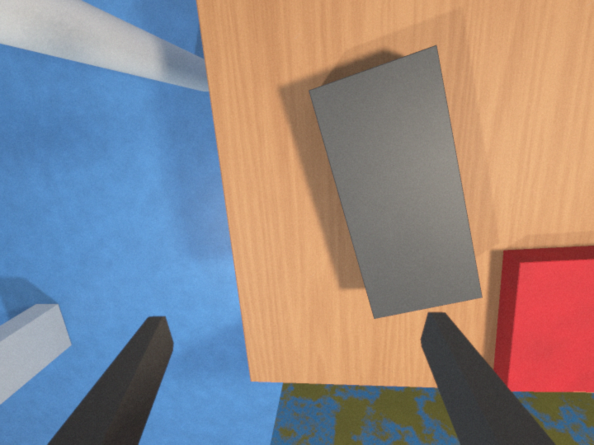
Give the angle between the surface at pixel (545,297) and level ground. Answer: 0 deg.
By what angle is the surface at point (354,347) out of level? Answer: 0 deg.
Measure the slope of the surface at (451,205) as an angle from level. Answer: 0 deg.
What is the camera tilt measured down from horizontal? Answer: 71 deg.
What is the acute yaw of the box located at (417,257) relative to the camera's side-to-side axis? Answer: 72 deg.
